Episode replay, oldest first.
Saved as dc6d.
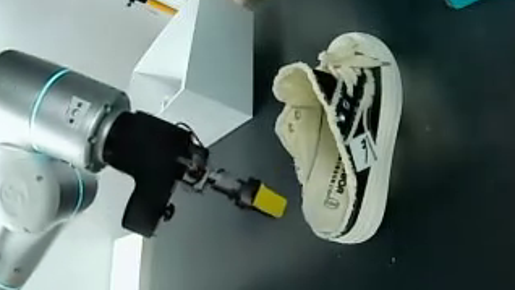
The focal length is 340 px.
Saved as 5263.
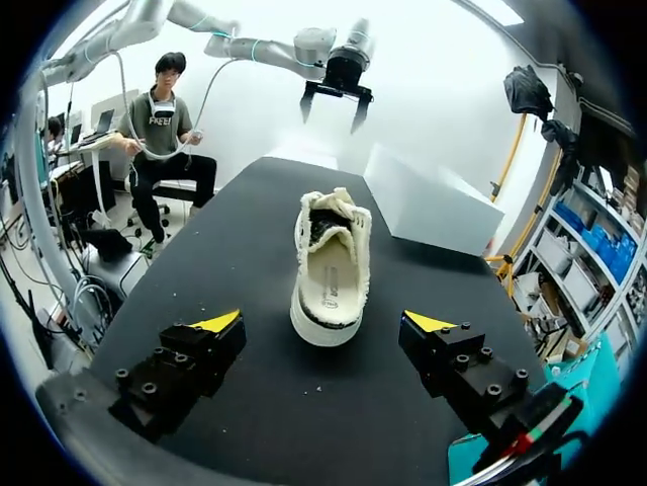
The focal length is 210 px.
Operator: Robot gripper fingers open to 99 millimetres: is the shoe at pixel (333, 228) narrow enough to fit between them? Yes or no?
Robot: yes
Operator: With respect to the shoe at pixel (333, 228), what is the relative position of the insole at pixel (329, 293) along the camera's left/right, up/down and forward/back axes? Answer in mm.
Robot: left by 6 millimetres / down by 71 millimetres / back by 13 millimetres
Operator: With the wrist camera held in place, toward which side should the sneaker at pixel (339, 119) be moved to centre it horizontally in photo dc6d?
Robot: left
